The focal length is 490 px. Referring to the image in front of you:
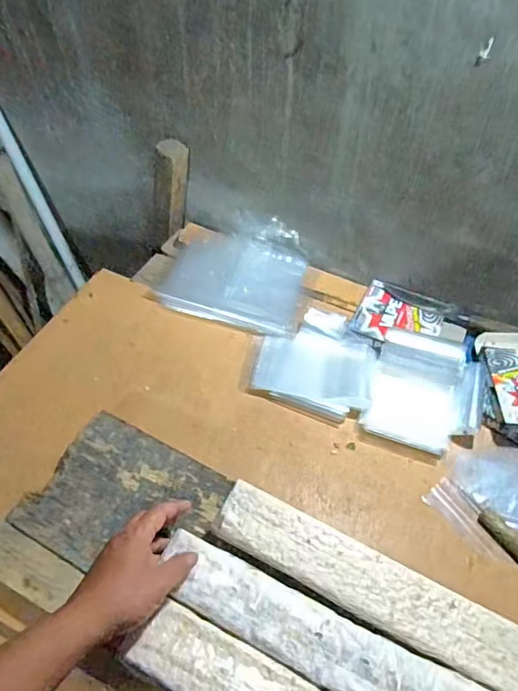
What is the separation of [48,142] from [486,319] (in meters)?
0.947

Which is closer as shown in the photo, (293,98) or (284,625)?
(284,625)

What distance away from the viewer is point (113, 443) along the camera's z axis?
0.656m

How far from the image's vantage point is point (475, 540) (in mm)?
637

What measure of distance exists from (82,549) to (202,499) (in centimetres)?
14.8

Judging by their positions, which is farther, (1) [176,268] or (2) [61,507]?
(1) [176,268]

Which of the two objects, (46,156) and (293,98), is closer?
(293,98)

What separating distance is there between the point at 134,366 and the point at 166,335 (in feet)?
0.250

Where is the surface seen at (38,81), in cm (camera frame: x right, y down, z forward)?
(-41.8, -50.0, 93.8)

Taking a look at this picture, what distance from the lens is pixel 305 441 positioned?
0.711 meters

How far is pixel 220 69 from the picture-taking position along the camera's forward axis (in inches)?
28.49

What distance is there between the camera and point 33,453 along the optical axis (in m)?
0.677

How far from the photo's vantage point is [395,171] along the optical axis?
0.724 m

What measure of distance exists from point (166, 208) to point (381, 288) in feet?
1.416

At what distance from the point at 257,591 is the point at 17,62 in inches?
38.92

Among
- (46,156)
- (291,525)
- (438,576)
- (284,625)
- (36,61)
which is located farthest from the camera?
(46,156)

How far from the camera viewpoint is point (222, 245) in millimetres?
930

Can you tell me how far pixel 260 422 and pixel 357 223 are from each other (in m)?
0.369

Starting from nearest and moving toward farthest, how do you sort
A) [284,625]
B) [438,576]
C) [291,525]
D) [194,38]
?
1. [284,625]
2. [291,525]
3. [438,576]
4. [194,38]

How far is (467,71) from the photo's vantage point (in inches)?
22.90

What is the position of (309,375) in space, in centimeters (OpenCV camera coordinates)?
(7.8, 4.7, 76.9)

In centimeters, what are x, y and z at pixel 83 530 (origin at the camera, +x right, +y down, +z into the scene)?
(-20.8, 21.9, 58.8)

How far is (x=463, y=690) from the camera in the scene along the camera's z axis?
0.448 m
